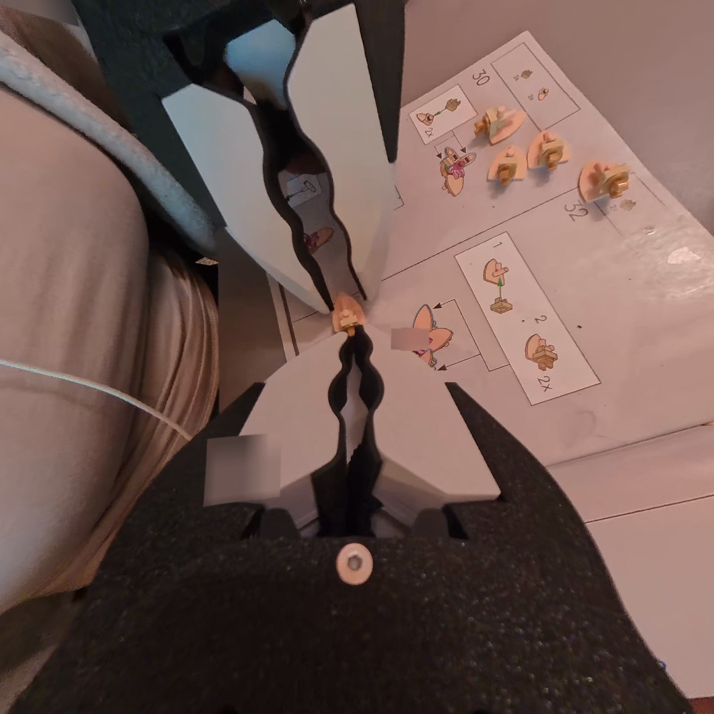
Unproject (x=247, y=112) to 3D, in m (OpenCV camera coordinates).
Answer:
(-0.036, -0.079, 0.097)

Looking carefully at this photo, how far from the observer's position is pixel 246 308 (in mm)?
180

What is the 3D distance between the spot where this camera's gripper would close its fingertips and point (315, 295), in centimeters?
2.6

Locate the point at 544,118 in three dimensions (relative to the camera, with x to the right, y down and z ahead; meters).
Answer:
(0.089, -0.114, 0.143)

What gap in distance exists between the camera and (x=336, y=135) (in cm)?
10.1

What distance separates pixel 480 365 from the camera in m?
0.13

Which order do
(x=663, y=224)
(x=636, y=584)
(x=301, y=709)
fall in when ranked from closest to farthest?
1. (x=301, y=709)
2. (x=636, y=584)
3. (x=663, y=224)

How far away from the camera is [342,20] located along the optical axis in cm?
8.6

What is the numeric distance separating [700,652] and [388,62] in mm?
197

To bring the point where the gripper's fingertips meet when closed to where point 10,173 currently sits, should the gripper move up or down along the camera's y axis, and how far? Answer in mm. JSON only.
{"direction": "up", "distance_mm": 66}

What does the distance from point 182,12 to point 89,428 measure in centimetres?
16.4

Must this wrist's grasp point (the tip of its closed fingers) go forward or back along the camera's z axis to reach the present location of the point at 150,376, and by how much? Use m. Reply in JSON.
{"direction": "forward", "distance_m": 0.039}

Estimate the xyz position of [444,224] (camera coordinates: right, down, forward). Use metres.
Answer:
(0.043, -0.065, 0.148)

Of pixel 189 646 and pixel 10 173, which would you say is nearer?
pixel 189 646

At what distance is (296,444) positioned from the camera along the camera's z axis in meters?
0.07

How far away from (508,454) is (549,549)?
21 millimetres

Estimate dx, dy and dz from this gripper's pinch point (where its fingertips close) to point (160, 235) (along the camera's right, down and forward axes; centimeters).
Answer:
(-14.5, -8.0, 7.9)

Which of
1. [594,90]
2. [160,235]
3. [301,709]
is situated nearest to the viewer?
[301,709]

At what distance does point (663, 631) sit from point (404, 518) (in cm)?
9.4

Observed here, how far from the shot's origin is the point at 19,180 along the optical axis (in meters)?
0.13

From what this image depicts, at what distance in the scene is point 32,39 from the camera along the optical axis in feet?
0.55

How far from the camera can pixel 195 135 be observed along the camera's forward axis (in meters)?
0.10

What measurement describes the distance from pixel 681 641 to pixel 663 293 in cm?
11.1

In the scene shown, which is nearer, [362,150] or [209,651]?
[209,651]

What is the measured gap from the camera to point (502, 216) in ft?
0.46

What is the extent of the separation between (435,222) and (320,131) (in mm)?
72

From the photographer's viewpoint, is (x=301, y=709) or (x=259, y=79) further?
(x=259, y=79)
